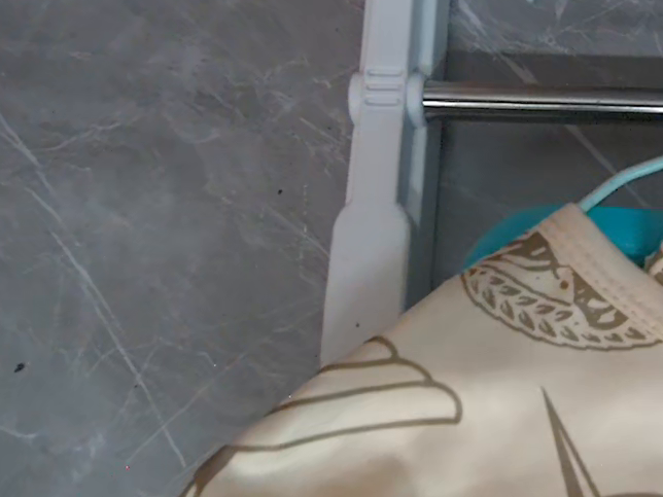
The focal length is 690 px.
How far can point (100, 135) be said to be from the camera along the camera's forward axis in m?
0.375

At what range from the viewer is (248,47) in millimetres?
363

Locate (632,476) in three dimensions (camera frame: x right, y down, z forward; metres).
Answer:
(0.080, 0.059, 0.174)

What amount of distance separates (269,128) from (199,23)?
6.4 cm

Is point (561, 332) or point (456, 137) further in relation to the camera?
point (456, 137)

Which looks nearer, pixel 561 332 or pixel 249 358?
pixel 561 332

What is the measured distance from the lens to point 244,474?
20.1 cm

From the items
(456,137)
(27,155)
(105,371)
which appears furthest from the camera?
(27,155)

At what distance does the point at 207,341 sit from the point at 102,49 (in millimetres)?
147

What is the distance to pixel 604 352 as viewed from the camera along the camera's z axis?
0.610 ft

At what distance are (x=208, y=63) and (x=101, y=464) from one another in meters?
0.175

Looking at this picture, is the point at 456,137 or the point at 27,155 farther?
the point at 27,155

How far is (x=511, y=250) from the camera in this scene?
19.5 cm

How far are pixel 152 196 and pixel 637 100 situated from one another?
22.5cm

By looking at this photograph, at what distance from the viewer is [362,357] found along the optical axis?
0.656 feet

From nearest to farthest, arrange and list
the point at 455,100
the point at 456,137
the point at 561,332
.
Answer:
1. the point at 561,332
2. the point at 455,100
3. the point at 456,137

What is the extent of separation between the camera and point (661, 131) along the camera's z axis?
296mm

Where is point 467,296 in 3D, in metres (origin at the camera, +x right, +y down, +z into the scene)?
(0.039, 0.013, 0.195)

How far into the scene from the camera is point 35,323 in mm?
364

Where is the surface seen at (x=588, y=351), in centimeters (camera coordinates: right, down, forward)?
(7.2, 2.8, 18.7)

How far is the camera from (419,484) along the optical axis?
188mm

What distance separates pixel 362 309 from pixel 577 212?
10.4 centimetres

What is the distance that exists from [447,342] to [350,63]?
0.187m
